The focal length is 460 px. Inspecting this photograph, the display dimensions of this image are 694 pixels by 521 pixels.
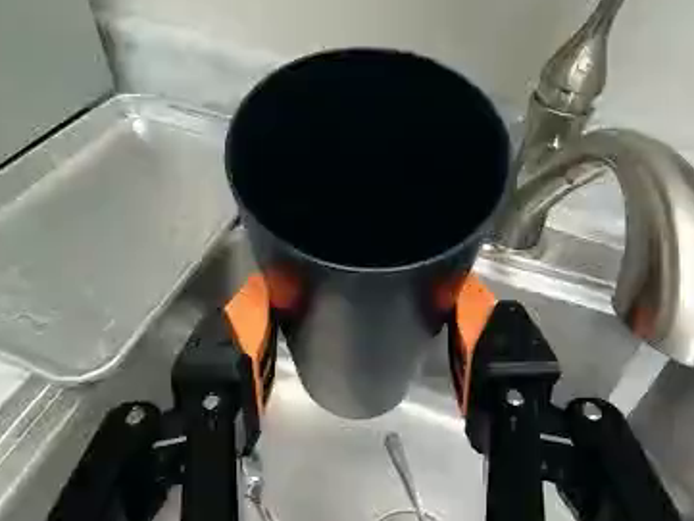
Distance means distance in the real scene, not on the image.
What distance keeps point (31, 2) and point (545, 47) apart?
1.579ft

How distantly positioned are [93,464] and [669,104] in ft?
1.671

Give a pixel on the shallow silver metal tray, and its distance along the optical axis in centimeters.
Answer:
(43,231), 42.7 centimeters

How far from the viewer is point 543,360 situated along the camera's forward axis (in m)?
0.130

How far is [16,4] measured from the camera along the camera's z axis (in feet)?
1.284

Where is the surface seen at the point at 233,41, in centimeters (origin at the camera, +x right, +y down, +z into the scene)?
(-13.1, -25.0, 50.1)

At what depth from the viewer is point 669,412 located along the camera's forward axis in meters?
0.450

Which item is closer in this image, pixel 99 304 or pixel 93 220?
pixel 99 304

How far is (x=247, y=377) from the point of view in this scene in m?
0.138

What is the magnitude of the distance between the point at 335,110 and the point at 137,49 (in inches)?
20.08

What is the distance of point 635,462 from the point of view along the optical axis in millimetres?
112

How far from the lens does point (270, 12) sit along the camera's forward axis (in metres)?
0.467

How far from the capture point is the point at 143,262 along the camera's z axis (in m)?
0.411

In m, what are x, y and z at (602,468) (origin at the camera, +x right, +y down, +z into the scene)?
(0.059, 0.048, 0.111)

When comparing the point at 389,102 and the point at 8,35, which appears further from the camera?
the point at 8,35

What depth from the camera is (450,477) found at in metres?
0.526

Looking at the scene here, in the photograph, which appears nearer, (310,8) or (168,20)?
(310,8)
